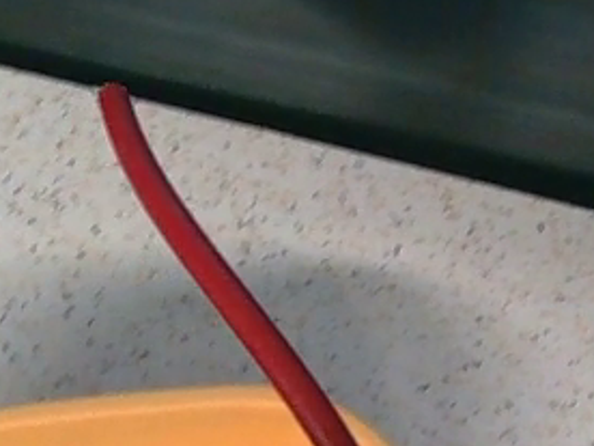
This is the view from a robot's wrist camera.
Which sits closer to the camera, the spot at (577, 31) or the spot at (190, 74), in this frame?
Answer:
the spot at (577, 31)
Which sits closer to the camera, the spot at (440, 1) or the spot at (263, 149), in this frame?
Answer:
the spot at (440, 1)
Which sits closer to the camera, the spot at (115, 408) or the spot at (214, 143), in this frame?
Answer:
the spot at (115, 408)
